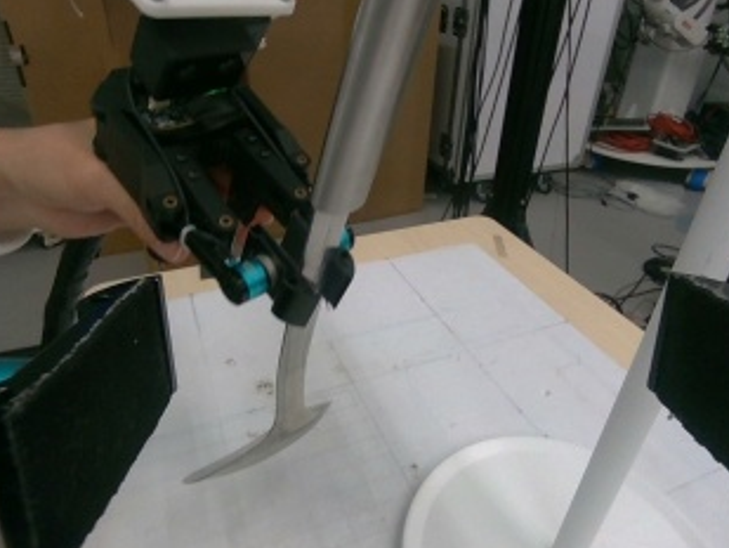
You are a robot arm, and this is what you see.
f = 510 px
The image puts the point at <451, 34> at a depth of 215 centimeters.
The camera sees the point at <449, 34> at a depth of 217 centimeters.
The real-world distance between the point at <163, 95> and the point at <628, 338> is approximately 54 centimeters.
The image puts the point at <628, 338> at a depth of 57 centimeters.
From the viewpoint of this photo, the point at <713, 256> is 20 centimeters away.
From the lens, the point at <24, 34> is about 141 centimeters away.
In this image, the depth of the point at <163, 95> is roughly 21 centimeters.
